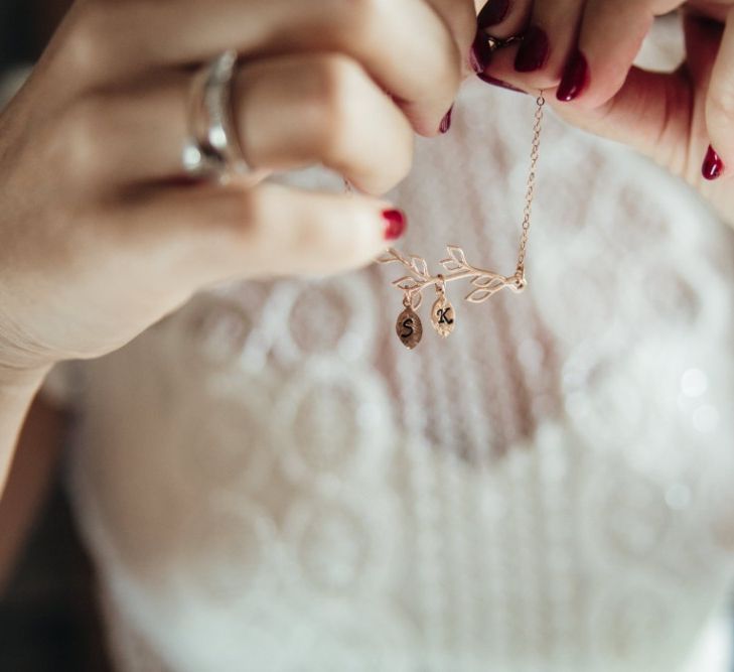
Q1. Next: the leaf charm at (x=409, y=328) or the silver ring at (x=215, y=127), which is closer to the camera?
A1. the silver ring

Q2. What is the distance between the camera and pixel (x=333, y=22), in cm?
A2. 18.9 cm

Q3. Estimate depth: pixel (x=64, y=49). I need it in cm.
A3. 19.5 cm

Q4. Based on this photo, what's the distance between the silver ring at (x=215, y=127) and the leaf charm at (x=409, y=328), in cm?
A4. 6.1 cm

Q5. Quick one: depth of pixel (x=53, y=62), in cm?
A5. 19.6 cm

